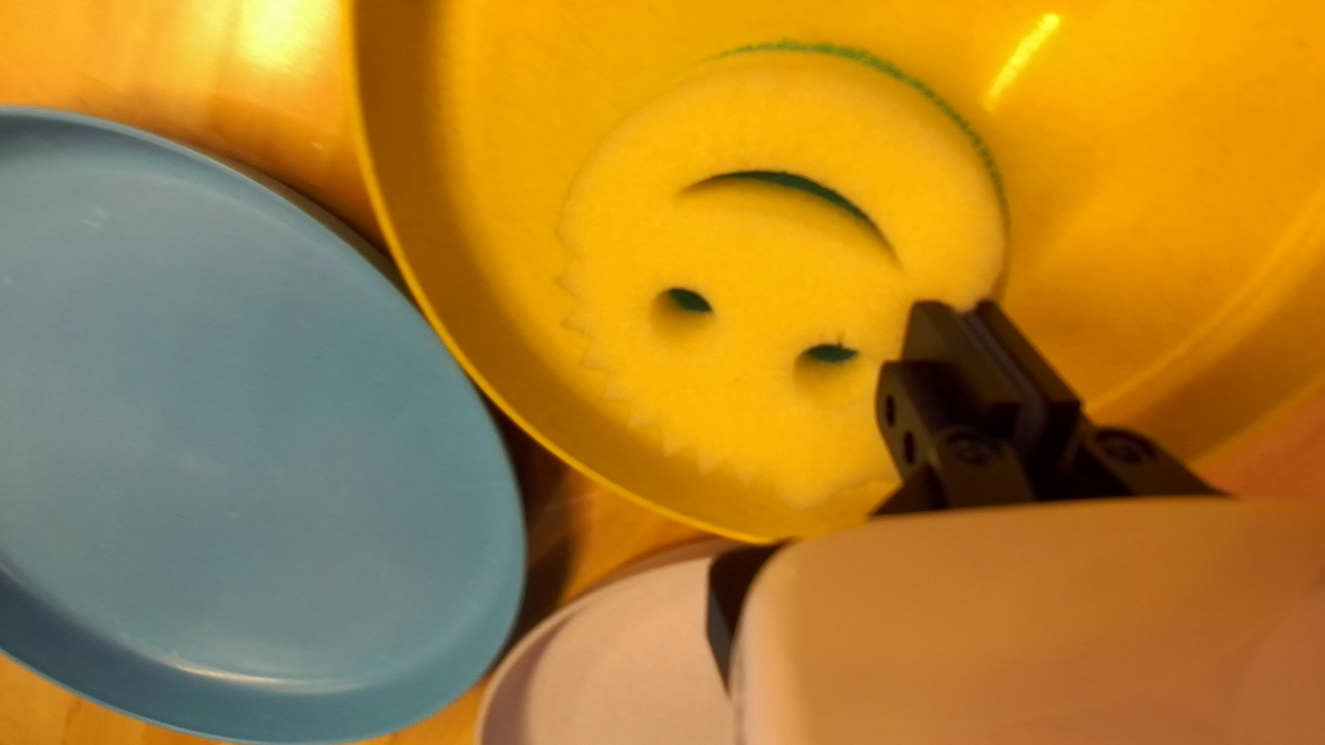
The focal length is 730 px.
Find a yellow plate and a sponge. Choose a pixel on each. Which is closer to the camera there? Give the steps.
Yellow plate: at (1186, 179), depth ≈ 17.9 cm
Sponge: at (773, 247), depth ≈ 15.3 cm
Compare the depths: 15.3 < 17.9
Closer: sponge
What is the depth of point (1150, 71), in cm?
17.0
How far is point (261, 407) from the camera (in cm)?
24.6
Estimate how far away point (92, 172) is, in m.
0.21
